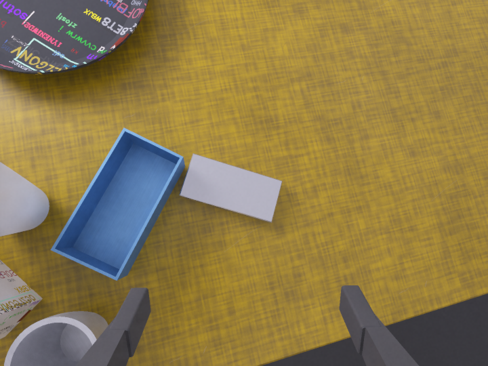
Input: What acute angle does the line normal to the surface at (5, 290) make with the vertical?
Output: 90 degrees
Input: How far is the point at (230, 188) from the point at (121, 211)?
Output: 103 mm
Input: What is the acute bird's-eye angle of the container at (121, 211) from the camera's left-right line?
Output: 65 degrees
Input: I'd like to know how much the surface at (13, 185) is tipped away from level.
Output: 83 degrees
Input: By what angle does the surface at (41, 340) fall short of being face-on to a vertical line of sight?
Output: 80 degrees
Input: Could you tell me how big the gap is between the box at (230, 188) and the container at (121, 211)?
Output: 4 mm
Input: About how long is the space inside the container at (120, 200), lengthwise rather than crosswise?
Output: 109 mm
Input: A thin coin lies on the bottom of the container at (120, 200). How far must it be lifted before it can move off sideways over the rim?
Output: 35 mm
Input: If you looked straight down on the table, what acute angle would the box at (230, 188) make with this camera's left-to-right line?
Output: 16 degrees
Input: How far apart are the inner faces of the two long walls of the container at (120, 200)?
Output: 52 mm
